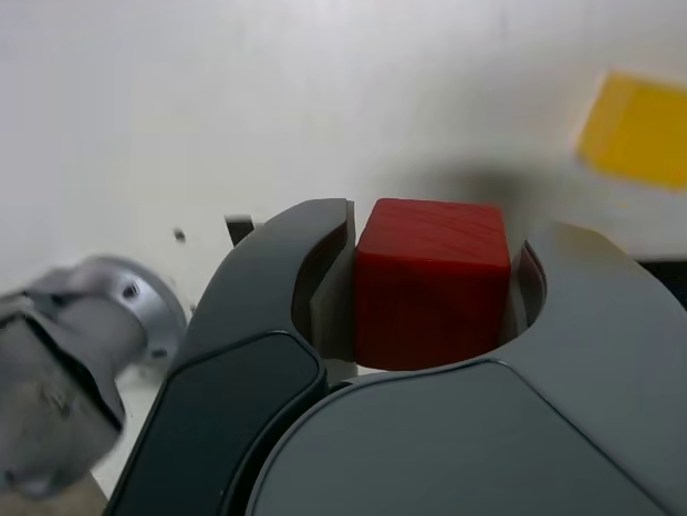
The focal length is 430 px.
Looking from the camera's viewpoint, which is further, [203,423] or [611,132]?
[611,132]

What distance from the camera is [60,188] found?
30.7 centimetres

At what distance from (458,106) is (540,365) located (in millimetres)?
190

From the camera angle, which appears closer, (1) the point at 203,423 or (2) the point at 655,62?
(1) the point at 203,423

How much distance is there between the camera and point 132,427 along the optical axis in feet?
1.428

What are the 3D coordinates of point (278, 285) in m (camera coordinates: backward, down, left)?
(-0.086, 0.005, 0.013)

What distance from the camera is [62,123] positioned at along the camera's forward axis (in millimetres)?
281

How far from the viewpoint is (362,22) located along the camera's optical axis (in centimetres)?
21.6

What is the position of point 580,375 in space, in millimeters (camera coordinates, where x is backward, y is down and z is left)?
(-62, 17, -34)

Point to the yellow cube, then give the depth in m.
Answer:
(641,131), 0.187 m

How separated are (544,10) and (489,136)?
6.1cm

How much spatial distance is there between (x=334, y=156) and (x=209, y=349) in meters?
0.195

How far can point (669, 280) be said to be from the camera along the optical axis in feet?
0.814

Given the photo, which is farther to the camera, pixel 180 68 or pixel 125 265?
pixel 125 265

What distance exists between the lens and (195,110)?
25.8cm

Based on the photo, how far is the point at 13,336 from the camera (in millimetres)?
249

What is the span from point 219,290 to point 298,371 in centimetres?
2.8

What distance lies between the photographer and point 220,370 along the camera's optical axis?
71 millimetres
